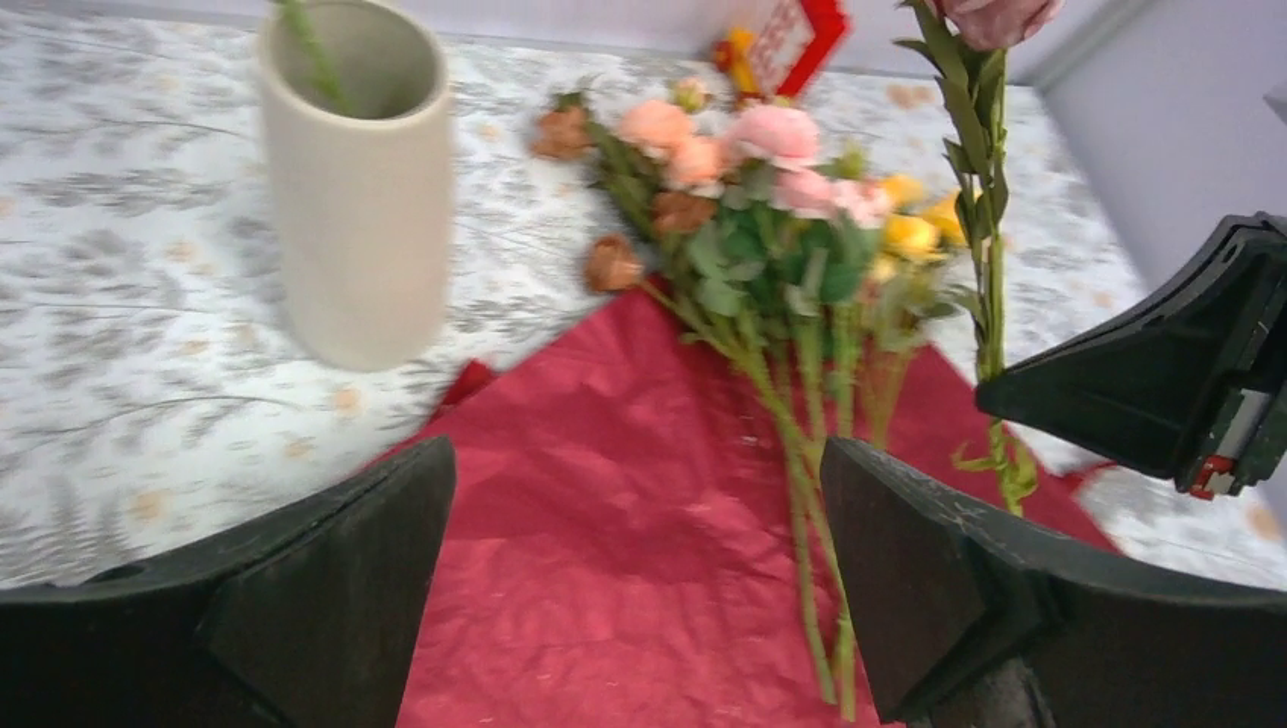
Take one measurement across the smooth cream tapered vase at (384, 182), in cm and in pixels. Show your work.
Physical span ~ 7.9 cm
Opposite edges: (271, 191), (452, 177)
Apparent span = sqrt((452 - 271)**2 + (191 - 177)**2) = 182 px
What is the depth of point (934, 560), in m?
0.092
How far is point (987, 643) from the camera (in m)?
0.079
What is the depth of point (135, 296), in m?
0.392
